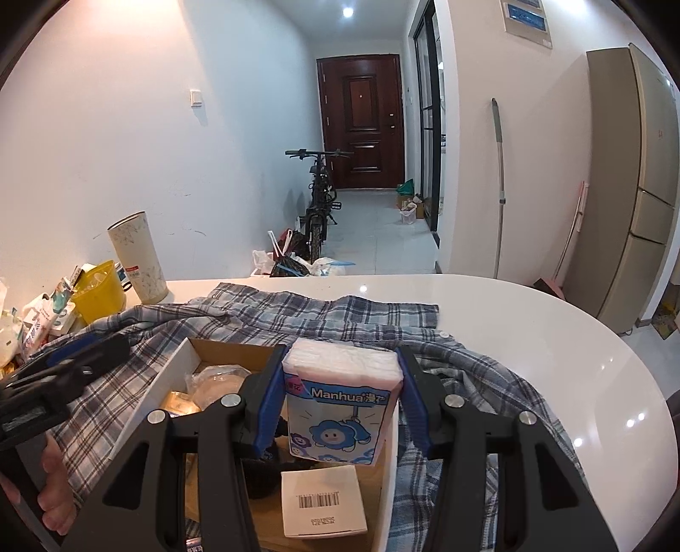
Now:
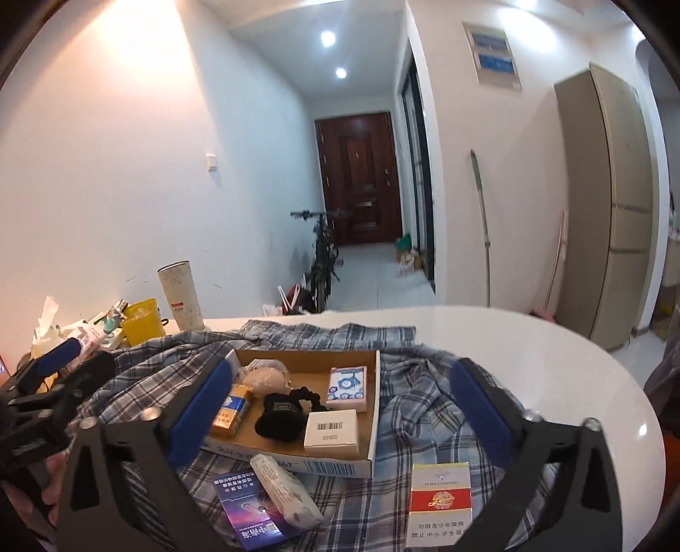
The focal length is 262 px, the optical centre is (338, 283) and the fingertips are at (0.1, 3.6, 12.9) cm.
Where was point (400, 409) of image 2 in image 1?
[425, 464]
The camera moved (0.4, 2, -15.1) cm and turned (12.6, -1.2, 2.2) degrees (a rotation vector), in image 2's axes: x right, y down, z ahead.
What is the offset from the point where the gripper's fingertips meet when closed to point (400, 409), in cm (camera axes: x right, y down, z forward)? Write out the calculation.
Same point in image 1: (425, 464)
Lens distortion: too large to triangulate
Depth by eye ≈ 27.7 cm
Right of the camera ≈ 7.3 cm
Down from the camera ≈ 14.8 cm
From the fingertips = (right, down, depth) - fingertips = (7.3, 14.8, 27.7) - (0.1, 3.6, 12.9) = (7.2, 11.2, 14.8) cm
Between the fingers? no
